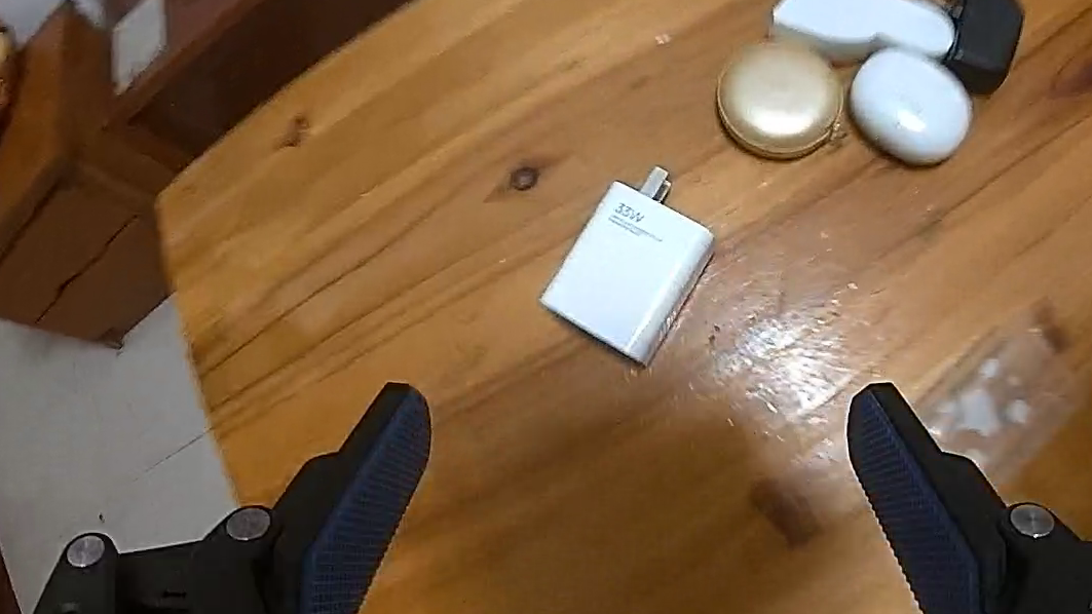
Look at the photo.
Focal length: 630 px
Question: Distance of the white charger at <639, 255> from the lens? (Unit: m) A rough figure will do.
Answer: 0.23

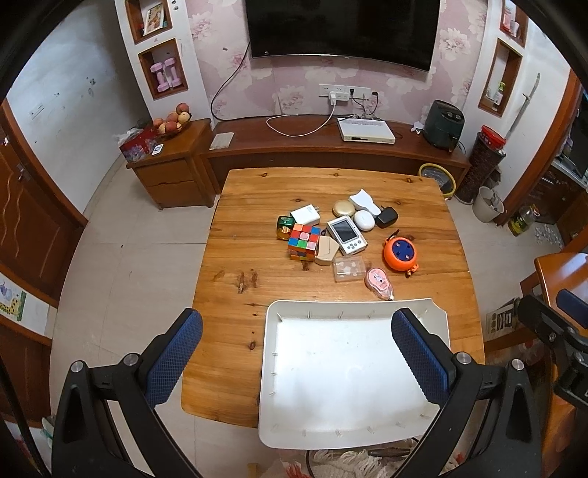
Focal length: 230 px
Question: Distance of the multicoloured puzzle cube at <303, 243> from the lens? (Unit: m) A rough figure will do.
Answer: 0.44

